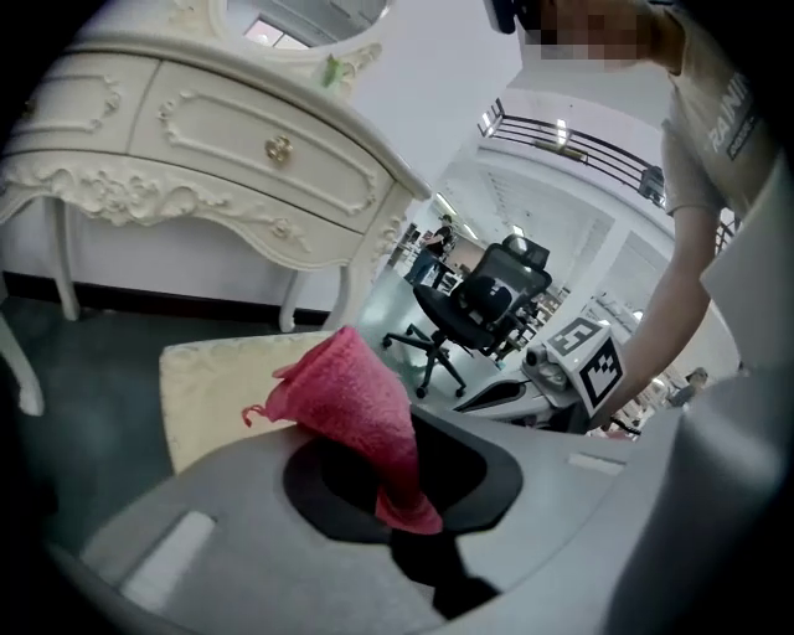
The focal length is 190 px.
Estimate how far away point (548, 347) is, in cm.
17.8
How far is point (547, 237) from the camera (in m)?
3.552
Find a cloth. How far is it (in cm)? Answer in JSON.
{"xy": [340, 391], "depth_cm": 8.1}
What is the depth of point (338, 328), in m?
0.470
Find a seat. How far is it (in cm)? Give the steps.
Position in the image: (486, 298)
Endpoints: (422, 287), (493, 342)
Span in the image = √((493 − 422)² + (342 − 287)²) = 90 px
True span ≈ 56.4 cm
Distance = focal length × true span ÷ span in the image = 190 × 56.4 ÷ 90 = 119.1 cm
